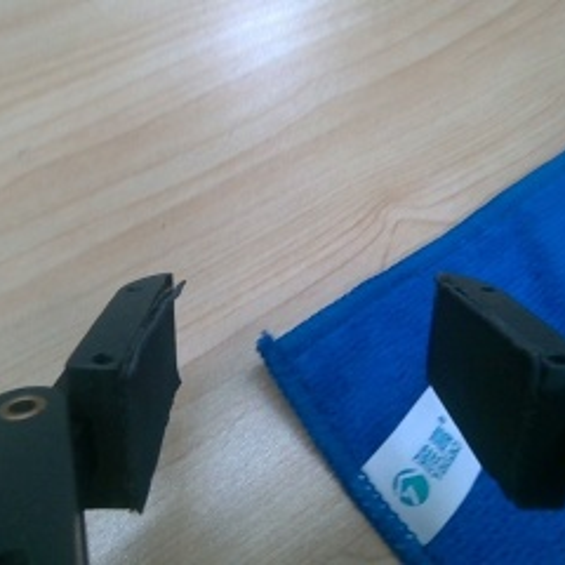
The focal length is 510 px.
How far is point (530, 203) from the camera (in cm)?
16.0
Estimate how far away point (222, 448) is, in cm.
12.3
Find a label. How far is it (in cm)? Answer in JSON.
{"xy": [420, 469], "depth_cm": 12.1}
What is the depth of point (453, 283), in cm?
9.5
